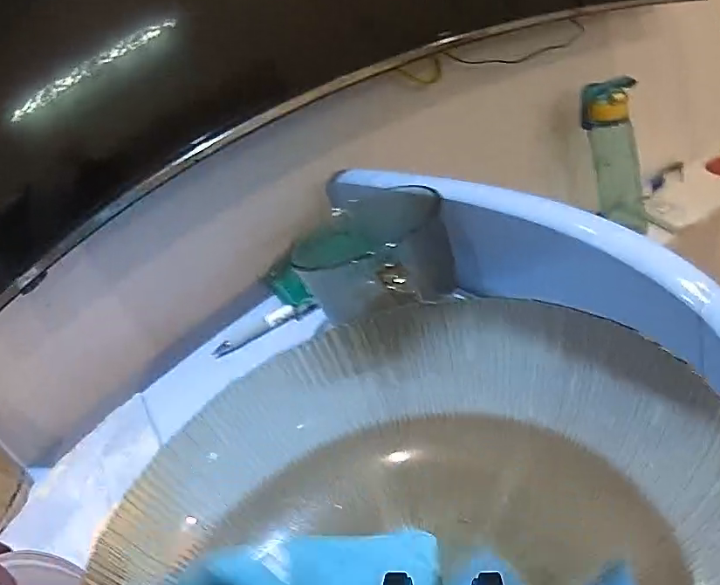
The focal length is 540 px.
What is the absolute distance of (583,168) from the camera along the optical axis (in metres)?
0.742

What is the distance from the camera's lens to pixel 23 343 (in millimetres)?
460

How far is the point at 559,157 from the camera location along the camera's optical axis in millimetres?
713

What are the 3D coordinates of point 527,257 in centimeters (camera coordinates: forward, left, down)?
(31.1, -9.8, -2.4)

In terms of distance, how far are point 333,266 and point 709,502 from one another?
0.237 metres

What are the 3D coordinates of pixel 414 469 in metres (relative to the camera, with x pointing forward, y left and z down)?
(0.250, -0.026, 0.085)

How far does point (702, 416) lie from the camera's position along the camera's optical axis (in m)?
0.152

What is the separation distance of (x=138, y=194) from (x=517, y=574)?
14.57 inches

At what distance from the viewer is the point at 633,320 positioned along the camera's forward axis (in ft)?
0.823

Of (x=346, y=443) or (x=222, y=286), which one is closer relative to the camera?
(x=346, y=443)

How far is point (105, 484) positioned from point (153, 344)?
0.617 feet

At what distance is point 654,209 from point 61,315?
2.589 feet

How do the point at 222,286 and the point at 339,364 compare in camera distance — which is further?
the point at 222,286

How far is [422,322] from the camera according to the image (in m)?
0.265

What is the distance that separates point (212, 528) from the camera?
246mm

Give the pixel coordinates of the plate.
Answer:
(605, 392)

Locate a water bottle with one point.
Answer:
[613, 156]

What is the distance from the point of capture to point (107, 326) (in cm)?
50.3

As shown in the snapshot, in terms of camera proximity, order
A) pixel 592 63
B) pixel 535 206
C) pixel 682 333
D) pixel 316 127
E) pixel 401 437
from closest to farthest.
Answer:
pixel 682 333
pixel 401 437
pixel 535 206
pixel 316 127
pixel 592 63
